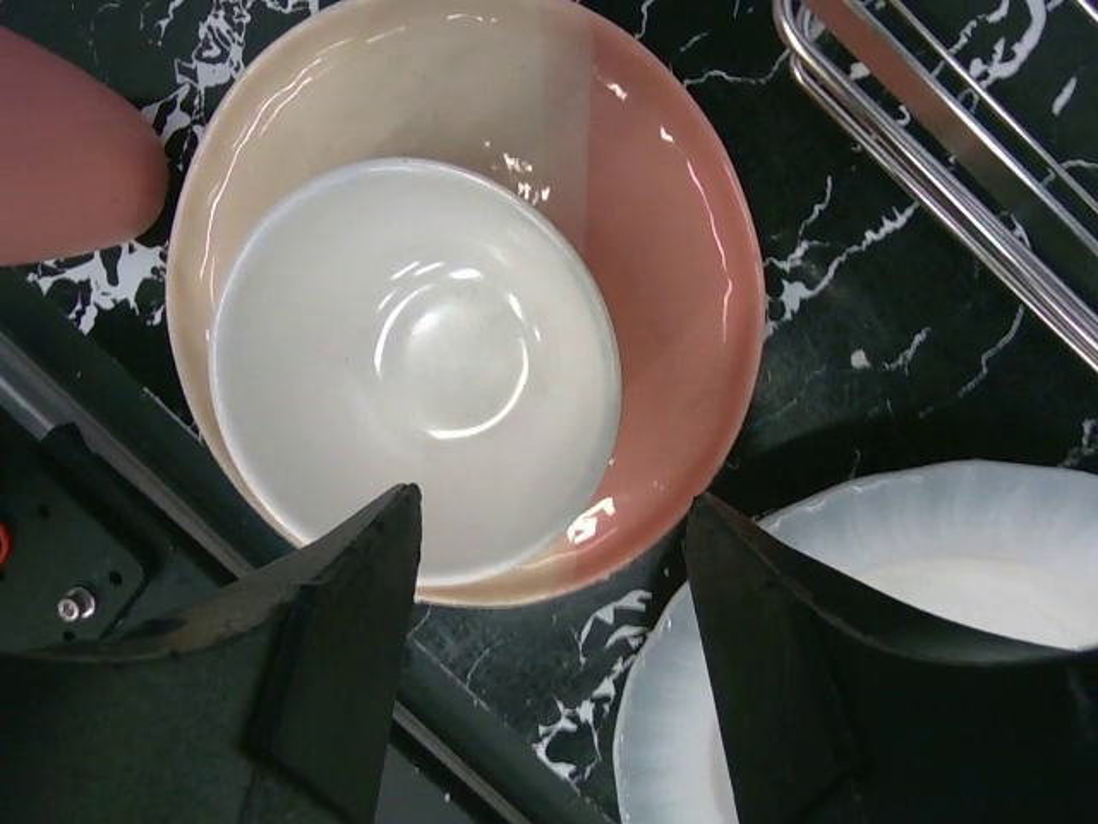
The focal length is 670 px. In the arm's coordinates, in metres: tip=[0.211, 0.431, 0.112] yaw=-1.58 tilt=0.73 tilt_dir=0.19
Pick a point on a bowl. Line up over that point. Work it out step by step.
Bowl: at (414, 330)
Where the gripper would land: (570, 473)
Offset right in the picture ~ -0.058 m
Offset up in the picture ~ 0.037 m
Picture right, in the arm's axes = (cos(yaw), sin(yaw)) = (cos(-1.58), sin(-1.58)) = (-0.009, -1.000)
Picture up, in the arm's axes = (-sin(yaw), cos(yaw)) = (1.000, -0.009)
Move = offset right * picture right + offset up * picture up = -0.058 * (-0.009, -1.000) + 0.037 * (1.000, -0.009) = (0.038, 0.058) m
Target = tip + move = (0.211, 0.431) + (0.038, 0.058) = (0.249, 0.489) m
Distance to move = sqrt(0.038**2 + 0.058**2) = 0.069 m
Lined up already (within 0.02 m)? 0.069 >= 0.02, so no
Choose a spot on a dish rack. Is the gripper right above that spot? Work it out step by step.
Dish rack: at (985, 162)
Where the gripper would land: (570, 473)
Offset right in the picture ~ 0.121 m
Offset up in the picture ~ 0.089 m
Picture right, in the arm's axes = (cos(yaw), sin(yaw)) = (cos(-1.58), sin(-1.58)) = (-0.009, -1.000)
Picture up, in the arm's axes = (-sin(yaw), cos(yaw)) = (1.000, -0.009)
Move = offset right * picture right + offset up * picture up = 0.121 * (-0.009, -1.000) + 0.089 * (1.000, -0.009) = (0.088, -0.122) m
Target = tip + move = (0.211, 0.431) + (0.088, -0.122) = (0.299, 0.309) m
Distance to move = sqrt(0.088**2 + (-0.122)**2) = 0.150 m
Lined up (within 0.02 m)? 0.150 >= 0.02, so no
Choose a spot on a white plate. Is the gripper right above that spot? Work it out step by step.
White plate: at (985, 545)
Where the gripper would land: (570, 473)
Offset right in the picture ~ 0.118 m
Offset up in the picture ~ -0.025 m
Picture right, in the arm's axes = (cos(yaw), sin(yaw)) = (cos(-1.58), sin(-1.58)) = (-0.009, -1.000)
Picture up, in the arm's axes = (-sin(yaw), cos(yaw)) = (1.000, -0.009)
Move = offset right * picture right + offset up * picture up = 0.118 * (-0.009, -1.000) + (-0.025) * (1.000, -0.009) = (-0.026, -0.118) m
Target = tip + move = (0.211, 0.431) + (-0.026, -0.118) = (0.185, 0.313) m
Distance to move = sqrt((-0.026)**2 + (-0.118)**2) = 0.121 m
Lined up (within 0.02 m)? 0.121 >= 0.02, so no
